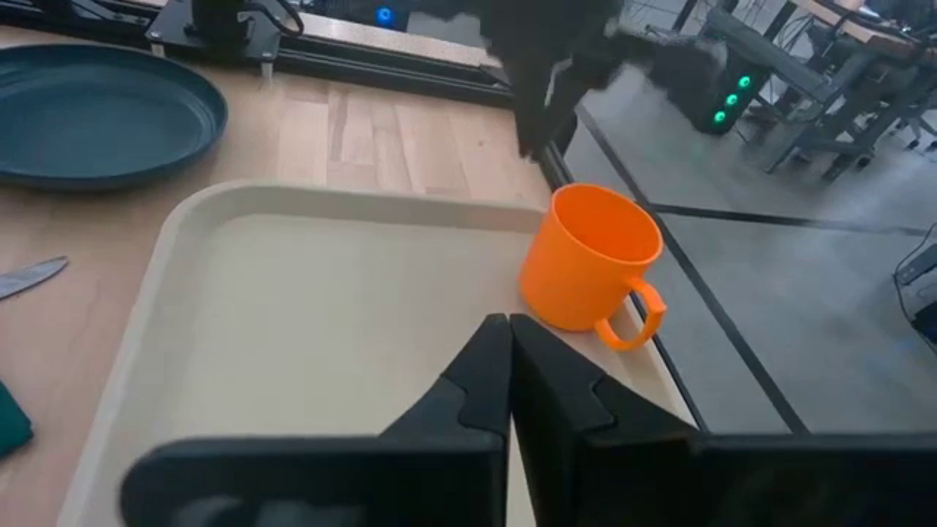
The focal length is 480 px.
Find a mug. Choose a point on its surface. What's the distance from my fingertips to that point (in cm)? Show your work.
Where the fingertips would meet: at (512, 344), depth ≈ 10.9 cm
Mug: at (590, 290), depth ≈ 33.8 cm
Ahead = object depth - fingertip depth = 33.8 - 10.9 = 22.9 cm
Right of the fingertips ≈ 7.7 cm
Down from the fingertips ≈ 0.1 cm
Straight-line distance = √(ahead² + right² + down²) = √(22.9² + 7.7² + 0.1²) = 24.2 cm
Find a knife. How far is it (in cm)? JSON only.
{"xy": [24, 278], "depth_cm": 29.0}
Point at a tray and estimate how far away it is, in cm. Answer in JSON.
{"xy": [319, 292], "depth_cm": 34.4}
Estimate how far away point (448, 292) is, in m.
0.377
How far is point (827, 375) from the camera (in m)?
1.773
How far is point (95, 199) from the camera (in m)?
0.349
